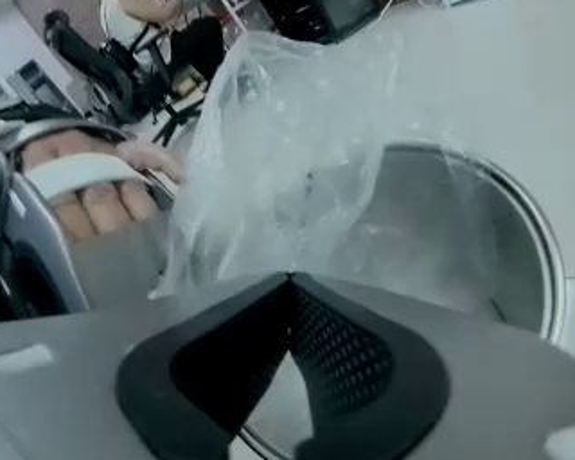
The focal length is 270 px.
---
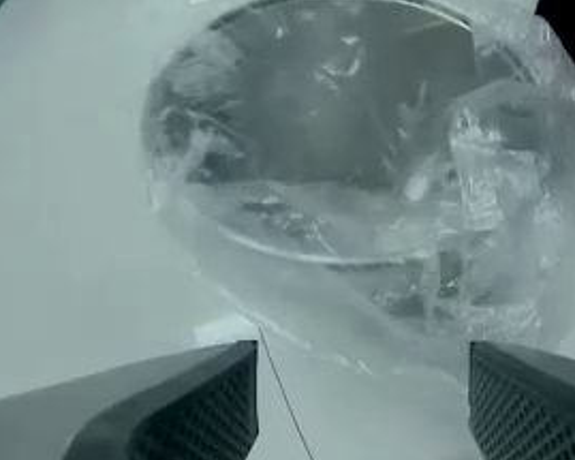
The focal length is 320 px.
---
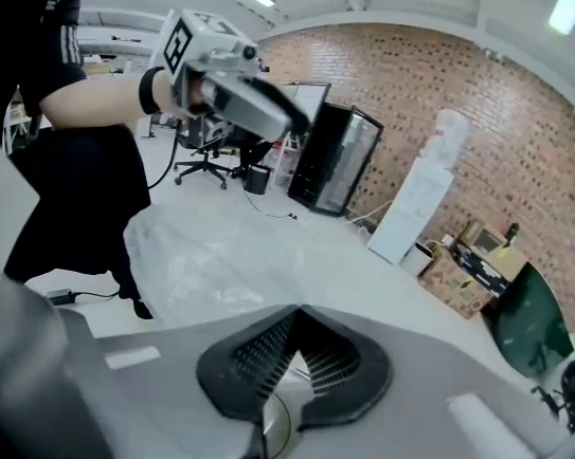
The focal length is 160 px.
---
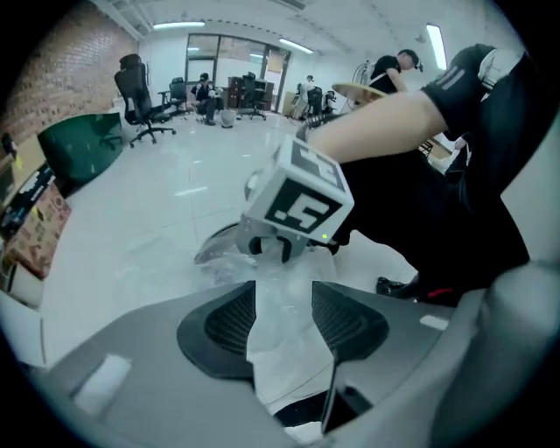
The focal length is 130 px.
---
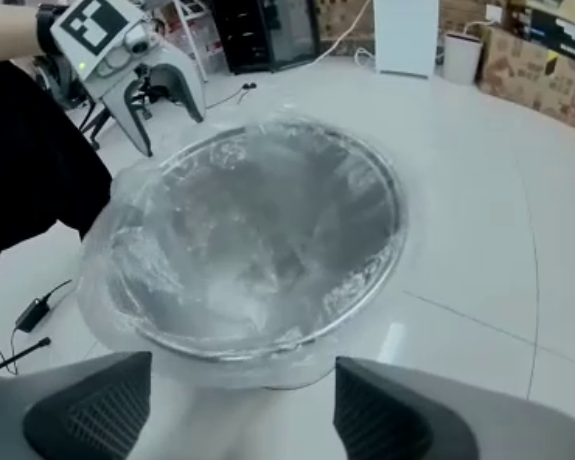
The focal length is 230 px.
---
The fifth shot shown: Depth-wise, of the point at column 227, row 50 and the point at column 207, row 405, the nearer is the point at column 207, row 405.
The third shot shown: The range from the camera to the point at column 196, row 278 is 60.0 centimetres.
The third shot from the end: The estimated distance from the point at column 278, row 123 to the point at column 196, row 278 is 67.0 centimetres.
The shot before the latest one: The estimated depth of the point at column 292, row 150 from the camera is 9.2 centimetres.
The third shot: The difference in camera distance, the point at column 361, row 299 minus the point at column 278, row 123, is 63.4 centimetres.
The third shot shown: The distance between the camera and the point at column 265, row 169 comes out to 147.5 centimetres.
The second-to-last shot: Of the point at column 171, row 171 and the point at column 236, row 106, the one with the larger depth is the point at column 236, row 106.
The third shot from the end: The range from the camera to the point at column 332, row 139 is 132.0 centimetres.
